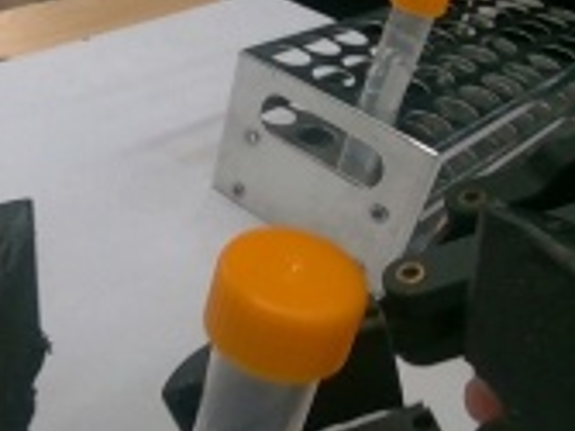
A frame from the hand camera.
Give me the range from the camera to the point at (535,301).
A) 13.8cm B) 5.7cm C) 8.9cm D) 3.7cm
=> C
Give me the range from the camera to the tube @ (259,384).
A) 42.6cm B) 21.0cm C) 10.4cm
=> C
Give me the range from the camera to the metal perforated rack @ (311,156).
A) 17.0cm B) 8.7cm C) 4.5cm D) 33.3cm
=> D
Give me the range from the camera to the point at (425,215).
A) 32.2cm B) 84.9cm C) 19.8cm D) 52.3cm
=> A
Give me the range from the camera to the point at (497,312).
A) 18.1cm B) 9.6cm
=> B
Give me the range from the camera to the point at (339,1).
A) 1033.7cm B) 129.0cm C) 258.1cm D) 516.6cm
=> B
